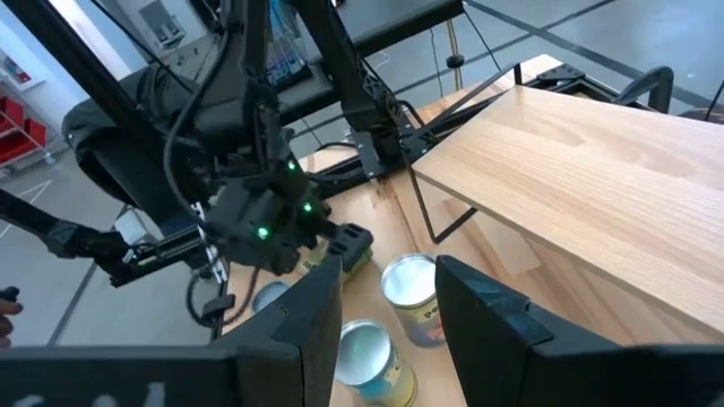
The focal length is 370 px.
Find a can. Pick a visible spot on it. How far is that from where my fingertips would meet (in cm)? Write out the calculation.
Where the fingertips would meet: pixel (395, 267), depth ≈ 10.9 cm
Can: pixel (408, 275), depth ≈ 40.8 cm
Forward = object depth − fingertip depth = 40.8 − 10.9 = 29.9 cm
Right of the fingertips ≈ 4.4 cm
Down from the fingertips ≈ 6.0 cm
Distance = √(forward² + right² + down²) = √(29.9² + 4.4² + 6.0²) = 30.8 cm
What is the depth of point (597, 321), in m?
0.39
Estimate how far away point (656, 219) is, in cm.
29.4
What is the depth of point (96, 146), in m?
1.45
